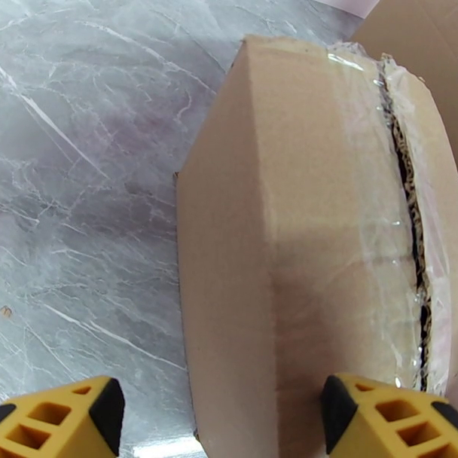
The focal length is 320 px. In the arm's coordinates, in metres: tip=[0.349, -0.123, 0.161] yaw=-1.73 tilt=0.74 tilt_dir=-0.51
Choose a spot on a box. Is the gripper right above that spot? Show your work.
Box: at (300, 282)
Spot straight below the gripper: (167, 337)
Error right in the picture ≈ 0.020 m
Error up in the picture ≈ 0.035 m
Picture right, in the arm's axes = (cos(yaw), sin(yaw)) = (cos(-1.73), sin(-1.73)) = (-0.159, -0.987)
Picture up, in the arm's axes = (-sin(yaw), cos(yaw)) = (0.987, -0.159)
Move = error right × picture right + error up × picture up = 0.020 × (-0.159, -0.987) + 0.035 × (0.987, -0.159) = (0.031, -0.025) m
New position = tip + move = (0.349, -0.123) + (0.031, -0.025) = (0.380, -0.148) m
Distance to move = √(0.031² + (-0.025)²) = 0.040 m
Lined up (within 0.02 m)? 0.040 ≥ 0.02, so no
